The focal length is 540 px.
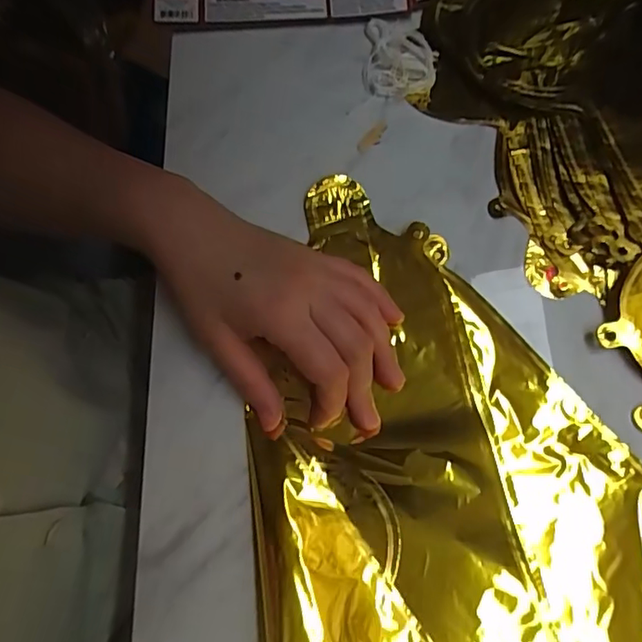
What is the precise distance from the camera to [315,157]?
0.385m

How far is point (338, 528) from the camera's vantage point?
11.80 inches

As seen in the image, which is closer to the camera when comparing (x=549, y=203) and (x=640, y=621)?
(x=640, y=621)

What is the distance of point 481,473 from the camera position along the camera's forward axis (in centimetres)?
30.8

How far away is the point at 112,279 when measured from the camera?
1.885 feet

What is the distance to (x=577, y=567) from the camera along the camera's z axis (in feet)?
0.983

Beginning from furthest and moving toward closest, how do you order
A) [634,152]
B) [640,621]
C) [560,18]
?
[560,18], [634,152], [640,621]

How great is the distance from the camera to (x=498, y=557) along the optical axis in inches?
11.71

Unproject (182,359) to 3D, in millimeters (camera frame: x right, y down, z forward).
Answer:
(-85, 24, 333)

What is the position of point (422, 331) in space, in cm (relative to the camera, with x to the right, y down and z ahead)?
(6.3, 0.6, 33.8)

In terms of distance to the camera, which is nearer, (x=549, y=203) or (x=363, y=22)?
(x=549, y=203)

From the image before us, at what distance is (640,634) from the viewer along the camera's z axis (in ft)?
0.936

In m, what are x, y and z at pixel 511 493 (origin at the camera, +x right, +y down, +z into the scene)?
(0.109, 0.099, 0.310)

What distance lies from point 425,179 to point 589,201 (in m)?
0.108

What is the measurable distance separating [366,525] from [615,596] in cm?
13.9

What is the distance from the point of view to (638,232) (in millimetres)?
344

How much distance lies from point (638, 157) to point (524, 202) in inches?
3.12

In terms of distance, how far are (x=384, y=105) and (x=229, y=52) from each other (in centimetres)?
12.4

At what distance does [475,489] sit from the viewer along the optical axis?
1.004ft

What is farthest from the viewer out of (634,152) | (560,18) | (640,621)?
(560,18)

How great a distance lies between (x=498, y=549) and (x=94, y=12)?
3.164 ft

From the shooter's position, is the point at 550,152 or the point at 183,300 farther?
the point at 550,152

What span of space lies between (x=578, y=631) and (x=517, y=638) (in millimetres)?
33
